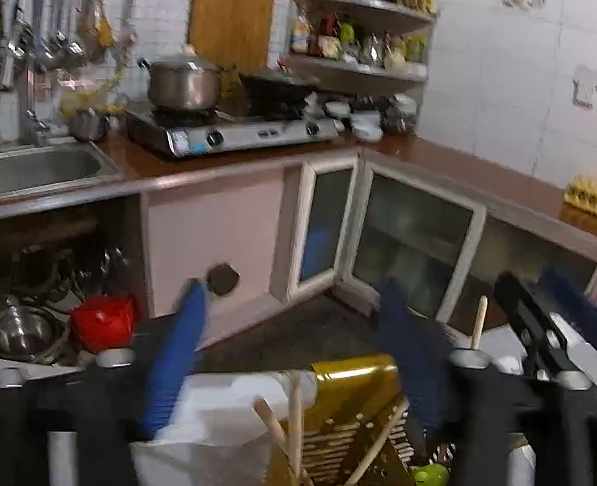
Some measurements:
**Question:** How far is the yellow slotted holder at (339, 469) located from the point at (526, 250)? A rough figure will do. Tell me briefly.
**Answer:** Estimated: 116 centimetres.

**Question:** Check if the yellow slotted holder at (339, 469) is closer to camera than the point at (469, 370).
**Answer:** nope

**Question:** How much extra depth does the point at (457, 94) have over the point at (526, 250)? A rough figure will do. Tell me briefly.
**Answer:** About 49 centimetres.

**Question:** the depth at the point at (47, 0)? A rough figure will do. Tell me briefly.
**Answer:** Roughly 81 centimetres from the viewpoint.

**Question:** is the point at (281, 148) closer than 58 centimetres to the camera
**Answer:** nope

**Question:** So how far away from us is the point at (352, 123) in this picture? A rough figure will do. Tell me briefly.
**Answer:** Estimated at 166 centimetres.

